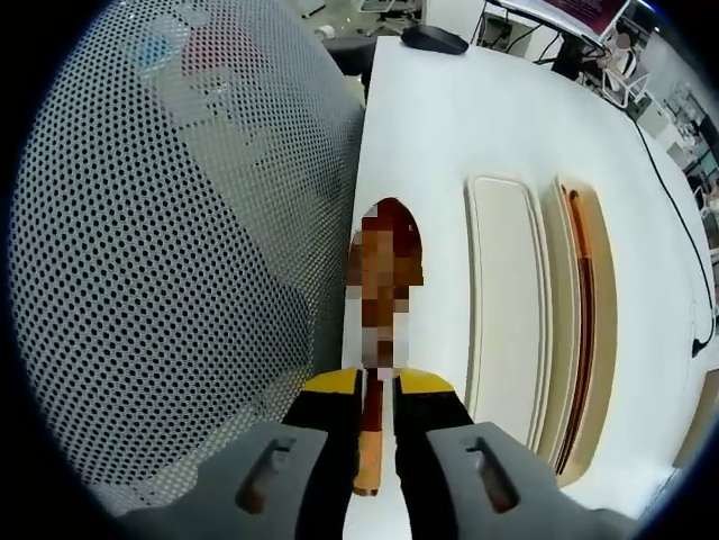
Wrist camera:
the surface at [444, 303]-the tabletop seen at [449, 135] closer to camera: The surface at [444, 303]
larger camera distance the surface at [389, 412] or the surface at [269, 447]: The surface at [389, 412]
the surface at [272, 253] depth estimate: 0.113 meters
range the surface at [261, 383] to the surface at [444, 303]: 0.112 meters
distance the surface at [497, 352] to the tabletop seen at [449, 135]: 0.172 meters
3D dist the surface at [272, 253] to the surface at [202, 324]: 0.051 meters
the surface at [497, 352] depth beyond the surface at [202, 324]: 0.048 meters
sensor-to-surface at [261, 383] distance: 0.101 meters
